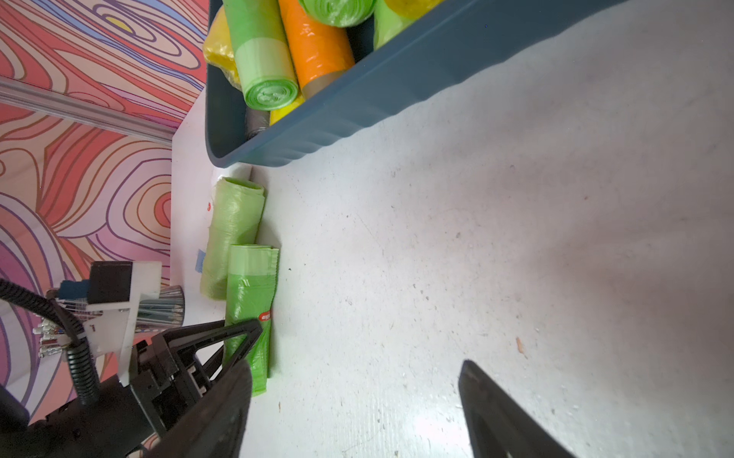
1. From the fingertips, how would one move along the gripper's axes to arrive at the dark teal storage box located at column 397, row 87 (cm)? Tell me briefly.
Head 2.2 cm right, 9.0 cm up and 9.7 cm forward.
2. how far is the hand from the paler green roll located at column 234, row 234 at the finger tips
(in cm) Tell me briefly.
24.0 cm, roughly.
